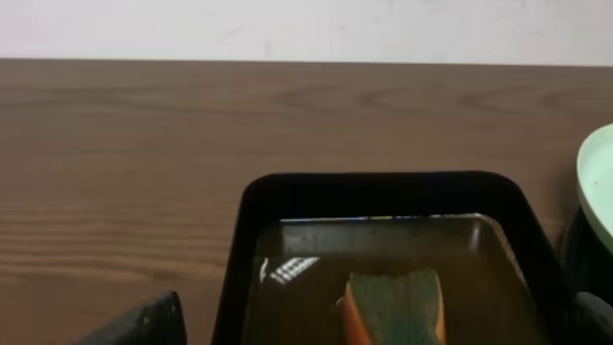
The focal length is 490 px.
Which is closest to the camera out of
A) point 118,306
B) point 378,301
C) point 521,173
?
point 378,301

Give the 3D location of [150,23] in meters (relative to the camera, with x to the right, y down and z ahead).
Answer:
(-0.172, -0.167, 0.568)

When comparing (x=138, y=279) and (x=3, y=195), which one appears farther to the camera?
(x=3, y=195)

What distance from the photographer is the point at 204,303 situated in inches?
12.05

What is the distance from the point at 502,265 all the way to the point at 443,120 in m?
0.194

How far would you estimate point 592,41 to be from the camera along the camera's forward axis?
55.3 cm

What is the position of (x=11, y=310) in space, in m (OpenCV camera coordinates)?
(-0.167, 0.078, 0.310)

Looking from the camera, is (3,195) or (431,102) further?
(431,102)

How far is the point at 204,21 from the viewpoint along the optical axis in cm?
56.1

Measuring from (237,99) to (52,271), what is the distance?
0.246m

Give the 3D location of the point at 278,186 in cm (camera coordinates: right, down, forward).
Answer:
(-1.8, 1.0, 35.0)

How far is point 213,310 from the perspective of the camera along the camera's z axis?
11.84 inches

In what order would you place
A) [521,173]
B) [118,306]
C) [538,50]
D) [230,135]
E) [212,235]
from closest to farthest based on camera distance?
[118,306], [212,235], [521,173], [230,135], [538,50]

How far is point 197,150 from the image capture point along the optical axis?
1.444ft

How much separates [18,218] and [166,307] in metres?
0.330

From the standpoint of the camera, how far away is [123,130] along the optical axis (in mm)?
470

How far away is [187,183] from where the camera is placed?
15.82 inches

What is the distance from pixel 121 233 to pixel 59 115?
0.199m

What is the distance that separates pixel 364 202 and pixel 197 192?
0.131 metres

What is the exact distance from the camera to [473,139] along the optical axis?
0.441 metres

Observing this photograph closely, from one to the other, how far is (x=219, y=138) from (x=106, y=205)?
0.112 m

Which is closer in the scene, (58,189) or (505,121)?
(58,189)

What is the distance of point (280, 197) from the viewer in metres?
0.354
